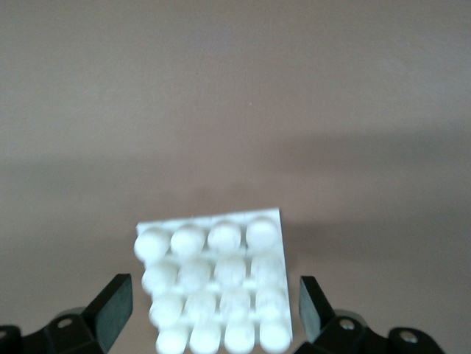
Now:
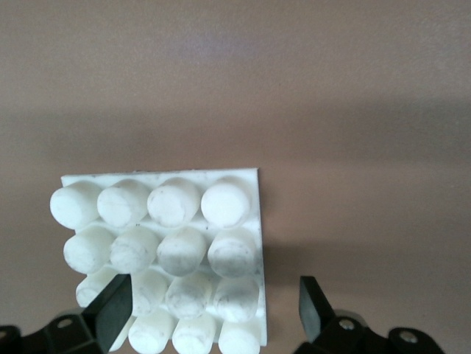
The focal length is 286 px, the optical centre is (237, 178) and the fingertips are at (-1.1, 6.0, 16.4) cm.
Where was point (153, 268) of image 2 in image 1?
[209, 286]
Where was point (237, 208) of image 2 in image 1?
[270, 236]
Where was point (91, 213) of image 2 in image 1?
[164, 250]
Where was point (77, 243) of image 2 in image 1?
[153, 273]
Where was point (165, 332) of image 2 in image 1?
[219, 336]
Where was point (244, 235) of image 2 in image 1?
[274, 256]
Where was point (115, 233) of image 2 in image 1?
[178, 263]
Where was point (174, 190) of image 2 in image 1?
[227, 228]
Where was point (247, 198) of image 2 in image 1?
[276, 229]
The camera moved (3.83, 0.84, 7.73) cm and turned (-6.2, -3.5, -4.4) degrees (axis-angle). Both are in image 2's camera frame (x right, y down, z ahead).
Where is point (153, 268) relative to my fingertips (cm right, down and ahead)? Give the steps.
Same point in image 1: (209, 286)
Lens distortion: small
With the camera's turn undone = (209, 286) rotated by (6.2, 3.5, 4.4) degrees = (220, 250)
Disparity in x = 220 - 153 = 67 px
Pixels from centre = 220 - 237 = -17 px
Depth = (focal length · move right - pixels from centre · move ahead) / disparity = (286 · 3.83 - (-17) · 7.73) / 67 = (1095.38 - (-131.41)) / 67 = 1226.79 / 67 = 18.3 cm
Right of the camera = (x - centre x) · depth / focal length = (153 - 237) · 18.3 / 286 = -5.4 cm
Down from the camera = (y - centre y) · depth / focal length = (268 - 178) · 18.3 / 286 = 5.8 cm
From the fingertips = (right, down, depth) - fingertips = (-5.4, 5.8, 18.3) - (-1.1, 6.0, 16.4) = (-4.3, -0.2, 1.9) cm
Between the fingers? no
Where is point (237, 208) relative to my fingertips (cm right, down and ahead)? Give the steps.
Same point in image 1: (270, 236)
Lens distortion: small
With the camera's turn undone = (270, 236) rotated by (6.2, 3.5, 4.4) degrees = (284, 208)
Disparity in x = 284 - 237 = 47 px
Pixels from centre = 284 - 237 = 47 px
Depth = (focal length · move right - pixels from centre · move ahead) / disparity = (286 · 3.83 - 47 · 7.73) / 47 = (1095.38 - 363.31) / 47 = 732.07 / 47 = 15.6 cm
Right of the camera = (x - centre x) · depth / focal length = (237 - 237) · 15.6 / 286 = 0.0 cm
Down from the camera = (y - centre y) · depth / focal length = (208 - 178) · 15.6 / 286 = 1.6 cm
From the fingertips = (right, down, depth) - fingertips = (0.0, 1.6, 15.6) - (-1.1, 6.0, 16.4) = (1.1, -4.4, -0.8) cm
Between the fingers? no
